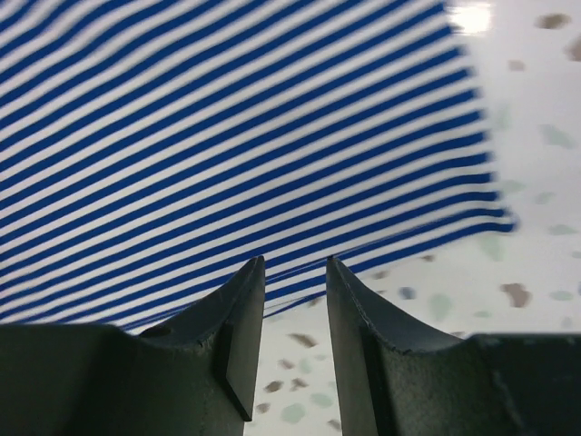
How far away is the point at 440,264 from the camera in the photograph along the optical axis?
0.672 ft

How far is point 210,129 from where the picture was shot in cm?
19.5

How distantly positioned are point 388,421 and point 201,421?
1.31 inches

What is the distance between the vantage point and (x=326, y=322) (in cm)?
22.8

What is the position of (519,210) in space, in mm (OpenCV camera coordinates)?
(118, -7, 188)

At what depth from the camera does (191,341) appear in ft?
0.221

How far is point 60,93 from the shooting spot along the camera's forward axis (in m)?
0.198

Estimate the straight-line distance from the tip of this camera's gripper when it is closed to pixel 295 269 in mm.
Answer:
69

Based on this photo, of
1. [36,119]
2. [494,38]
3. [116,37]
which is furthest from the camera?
[36,119]

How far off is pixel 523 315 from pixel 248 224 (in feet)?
0.562

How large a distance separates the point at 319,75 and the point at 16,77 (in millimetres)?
170

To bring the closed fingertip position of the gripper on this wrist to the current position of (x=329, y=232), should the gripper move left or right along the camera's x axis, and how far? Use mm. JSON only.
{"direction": "right", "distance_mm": 20}

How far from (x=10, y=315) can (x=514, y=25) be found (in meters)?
0.363

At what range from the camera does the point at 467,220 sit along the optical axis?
194 millimetres

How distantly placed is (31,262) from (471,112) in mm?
289

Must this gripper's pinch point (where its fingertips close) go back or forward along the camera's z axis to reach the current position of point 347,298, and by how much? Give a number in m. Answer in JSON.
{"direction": "back", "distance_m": 0.050}

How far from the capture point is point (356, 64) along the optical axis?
0.571 feet

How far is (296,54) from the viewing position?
0.176m

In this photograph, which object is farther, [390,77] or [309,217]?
[309,217]

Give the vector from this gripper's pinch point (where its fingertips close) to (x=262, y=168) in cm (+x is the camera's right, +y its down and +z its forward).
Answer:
(-1.8, -4.8, 4.9)

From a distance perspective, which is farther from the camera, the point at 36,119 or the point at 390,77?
the point at 36,119

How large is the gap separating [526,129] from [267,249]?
15.1 centimetres

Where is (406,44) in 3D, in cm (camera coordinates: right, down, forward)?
(5.1, -8.5, 16.8)

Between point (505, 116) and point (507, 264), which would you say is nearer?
point (505, 116)

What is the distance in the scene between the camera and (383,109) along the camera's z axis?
0.589ft

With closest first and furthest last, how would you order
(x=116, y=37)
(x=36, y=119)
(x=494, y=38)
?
(x=494, y=38), (x=116, y=37), (x=36, y=119)

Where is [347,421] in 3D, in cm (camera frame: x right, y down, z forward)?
(1.3, 5.2, 9.3)
